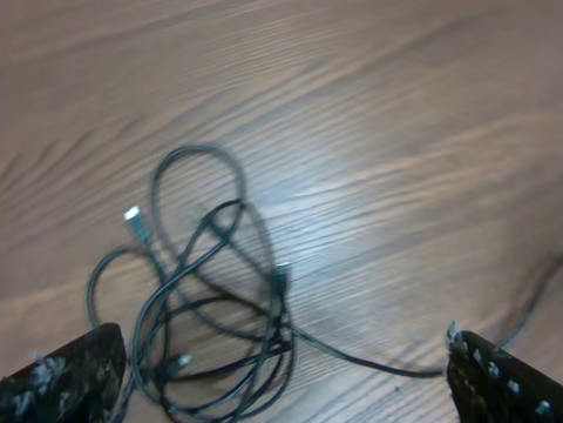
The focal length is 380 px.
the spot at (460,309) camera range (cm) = 34.8
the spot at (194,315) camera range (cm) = 33.4
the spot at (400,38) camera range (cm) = 39.2
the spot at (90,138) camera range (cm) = 35.6
